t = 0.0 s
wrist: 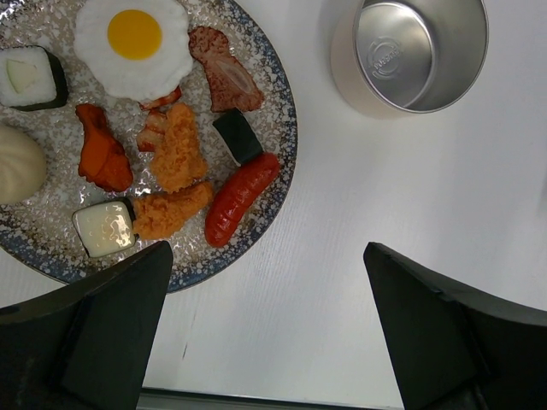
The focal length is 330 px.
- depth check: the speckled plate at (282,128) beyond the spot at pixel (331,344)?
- no
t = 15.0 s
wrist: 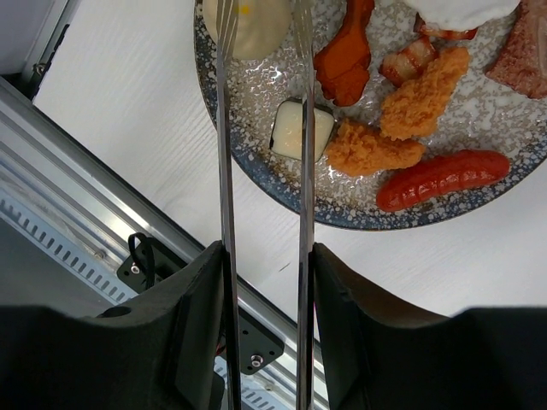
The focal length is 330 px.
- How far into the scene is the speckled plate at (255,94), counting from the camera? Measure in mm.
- around 263 mm
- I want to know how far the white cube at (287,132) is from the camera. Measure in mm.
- around 247 mm
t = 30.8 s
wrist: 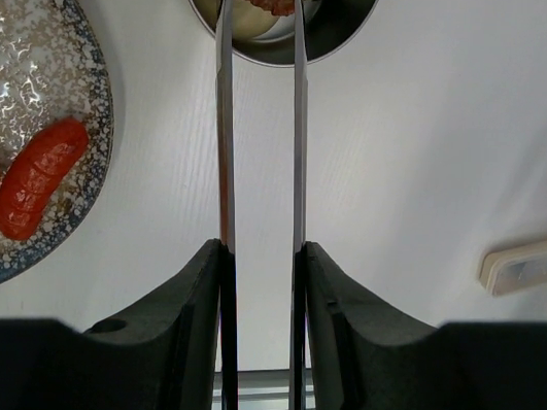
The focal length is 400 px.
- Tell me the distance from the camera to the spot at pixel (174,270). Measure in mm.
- around 341 mm
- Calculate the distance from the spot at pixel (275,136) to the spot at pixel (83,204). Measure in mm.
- around 147 mm
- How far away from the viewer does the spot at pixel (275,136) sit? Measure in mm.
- around 311 mm
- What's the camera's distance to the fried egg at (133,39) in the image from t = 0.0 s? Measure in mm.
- around 251 mm
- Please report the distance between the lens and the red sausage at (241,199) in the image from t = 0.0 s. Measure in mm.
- around 278 mm
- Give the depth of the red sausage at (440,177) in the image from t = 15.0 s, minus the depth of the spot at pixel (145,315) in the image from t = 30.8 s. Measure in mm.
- 160 mm
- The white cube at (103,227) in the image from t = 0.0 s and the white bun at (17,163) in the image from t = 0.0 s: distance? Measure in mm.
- around 74 mm
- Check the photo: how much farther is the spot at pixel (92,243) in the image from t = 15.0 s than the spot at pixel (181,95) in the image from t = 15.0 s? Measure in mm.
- around 79 mm
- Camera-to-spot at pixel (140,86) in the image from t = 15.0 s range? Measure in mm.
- around 282 mm
